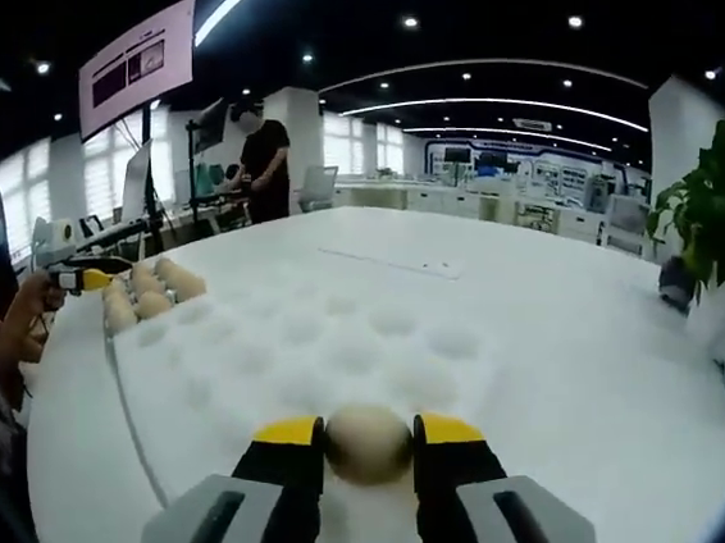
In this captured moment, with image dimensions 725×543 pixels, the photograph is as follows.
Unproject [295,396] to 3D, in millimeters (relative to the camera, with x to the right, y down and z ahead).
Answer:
(-41, 74, 146)

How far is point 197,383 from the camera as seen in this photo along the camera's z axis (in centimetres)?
14.9

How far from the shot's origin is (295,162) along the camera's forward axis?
4134mm

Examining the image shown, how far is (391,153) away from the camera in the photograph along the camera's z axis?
245.51 inches

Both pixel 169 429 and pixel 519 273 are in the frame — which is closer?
pixel 169 429

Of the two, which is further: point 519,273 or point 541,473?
point 519,273

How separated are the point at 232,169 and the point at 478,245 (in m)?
3.307

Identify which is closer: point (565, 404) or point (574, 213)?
point (565, 404)

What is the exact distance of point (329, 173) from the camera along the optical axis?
2.428 m

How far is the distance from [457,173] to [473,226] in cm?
527.7

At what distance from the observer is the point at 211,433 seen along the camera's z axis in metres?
0.112

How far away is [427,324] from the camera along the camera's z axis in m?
0.225

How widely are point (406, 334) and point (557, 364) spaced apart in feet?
0.478

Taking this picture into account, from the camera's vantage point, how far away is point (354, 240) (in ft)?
2.022

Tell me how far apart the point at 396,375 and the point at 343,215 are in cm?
86.6

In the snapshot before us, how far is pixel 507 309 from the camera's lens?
0.290 m

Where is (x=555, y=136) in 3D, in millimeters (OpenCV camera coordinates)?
(4040, -2978, 4134)

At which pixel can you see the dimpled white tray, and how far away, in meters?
(338, 346), 0.196 meters
